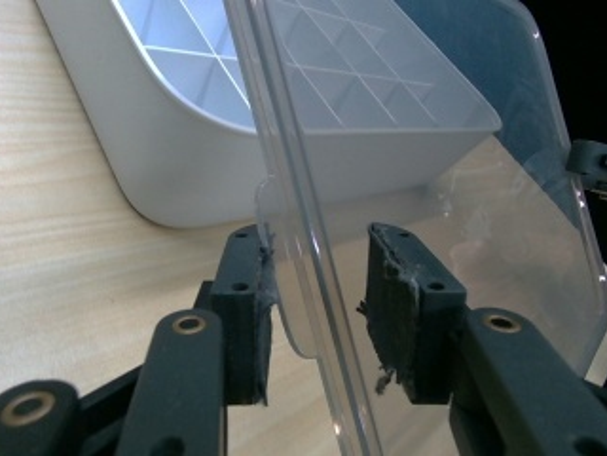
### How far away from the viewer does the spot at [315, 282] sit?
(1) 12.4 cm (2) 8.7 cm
2

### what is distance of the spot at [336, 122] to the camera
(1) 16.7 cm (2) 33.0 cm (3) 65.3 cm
1

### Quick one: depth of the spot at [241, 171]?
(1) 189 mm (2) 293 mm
1

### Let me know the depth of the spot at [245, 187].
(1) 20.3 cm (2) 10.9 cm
1

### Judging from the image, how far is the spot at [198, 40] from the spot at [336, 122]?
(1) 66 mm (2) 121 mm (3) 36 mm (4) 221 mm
2

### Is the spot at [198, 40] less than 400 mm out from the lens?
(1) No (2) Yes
2

